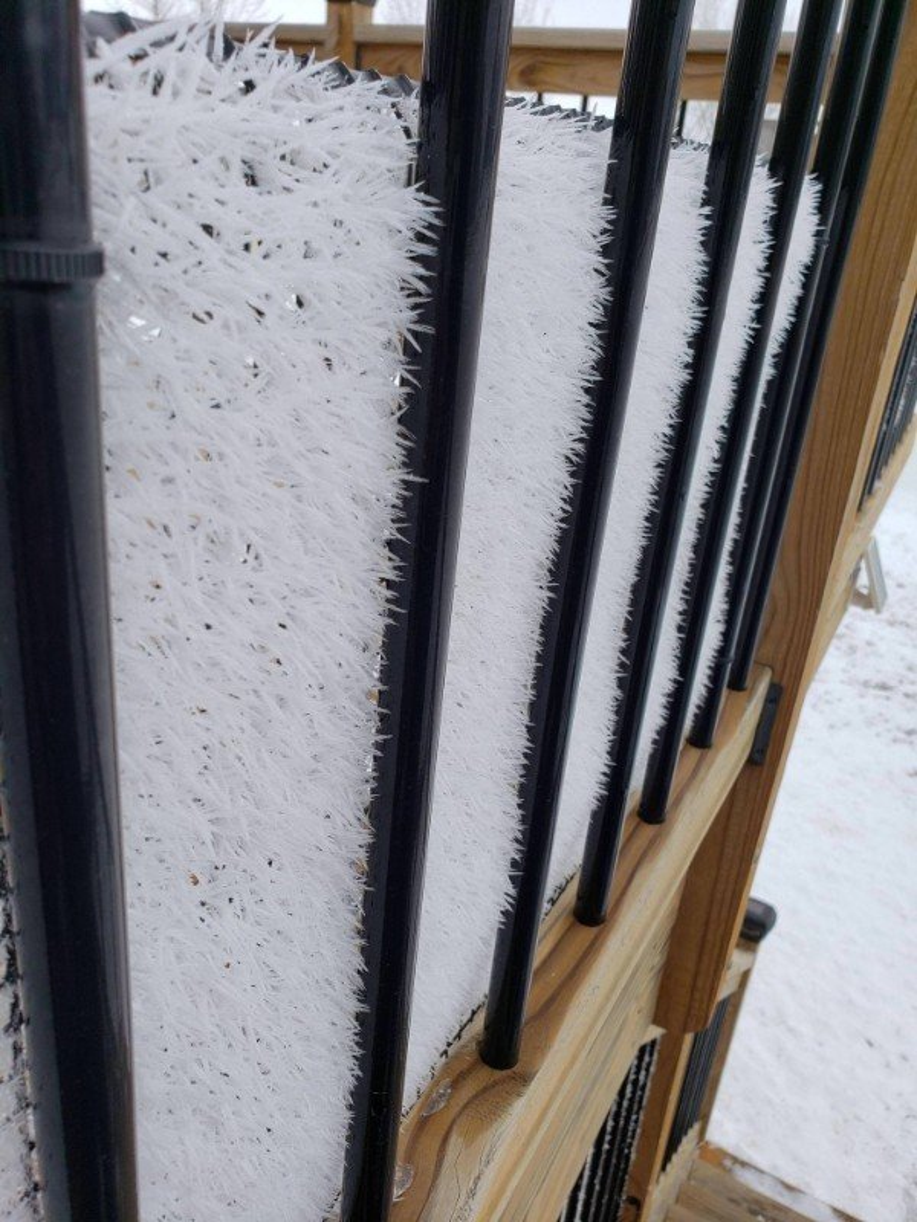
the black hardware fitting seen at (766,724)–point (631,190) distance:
0.702 metres
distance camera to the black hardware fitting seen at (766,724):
1.180 metres
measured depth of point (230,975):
0.561 metres
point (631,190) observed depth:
0.602 metres
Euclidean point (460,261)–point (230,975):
0.351 metres
